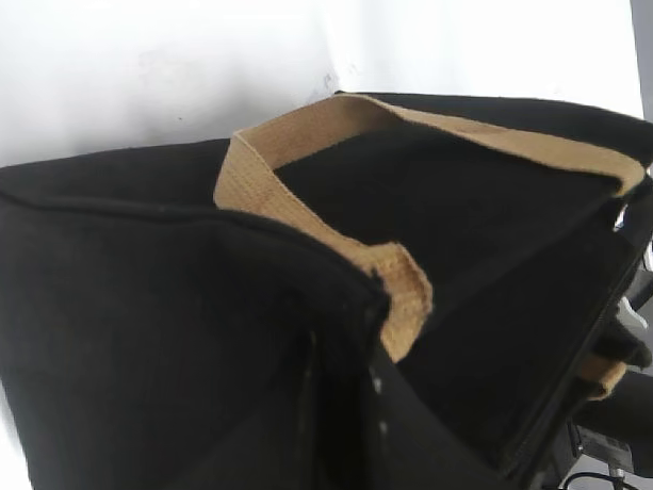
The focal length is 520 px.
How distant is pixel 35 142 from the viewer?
0.831 ft

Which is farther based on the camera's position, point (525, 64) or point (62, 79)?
point (525, 64)

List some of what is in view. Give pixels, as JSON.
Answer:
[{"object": "tan handle", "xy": [305, 129]}]

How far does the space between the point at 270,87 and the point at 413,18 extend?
12.7 centimetres

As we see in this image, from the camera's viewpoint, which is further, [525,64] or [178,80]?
[525,64]

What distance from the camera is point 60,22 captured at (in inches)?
9.90

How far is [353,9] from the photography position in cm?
33.8

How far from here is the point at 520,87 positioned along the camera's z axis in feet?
1.427

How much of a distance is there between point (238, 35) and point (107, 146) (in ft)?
0.319

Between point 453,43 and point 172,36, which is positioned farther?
point 453,43

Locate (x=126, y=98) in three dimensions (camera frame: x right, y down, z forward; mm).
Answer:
(-104, -76, 271)

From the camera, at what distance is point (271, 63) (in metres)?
0.311

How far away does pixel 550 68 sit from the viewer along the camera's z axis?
1.491ft

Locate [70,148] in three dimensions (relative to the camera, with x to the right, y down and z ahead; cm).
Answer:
(-12.7, -4.8, 26.2)

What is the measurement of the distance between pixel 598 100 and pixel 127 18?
0.436 meters

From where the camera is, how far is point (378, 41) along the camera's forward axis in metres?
0.351

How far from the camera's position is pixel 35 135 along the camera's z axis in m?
0.253

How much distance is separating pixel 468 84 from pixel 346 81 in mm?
114
